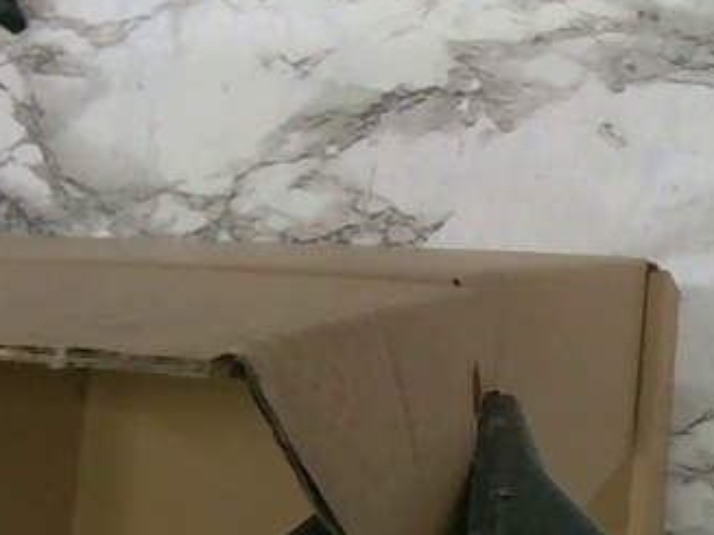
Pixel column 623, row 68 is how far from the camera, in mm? 356 millimetres
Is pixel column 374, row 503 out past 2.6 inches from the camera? yes
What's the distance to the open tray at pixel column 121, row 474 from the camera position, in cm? 39.3 centimetres
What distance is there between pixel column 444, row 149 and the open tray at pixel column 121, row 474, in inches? 7.2 inches
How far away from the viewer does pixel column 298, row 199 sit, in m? 0.408 metres
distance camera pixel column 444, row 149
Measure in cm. 38.3 centimetres
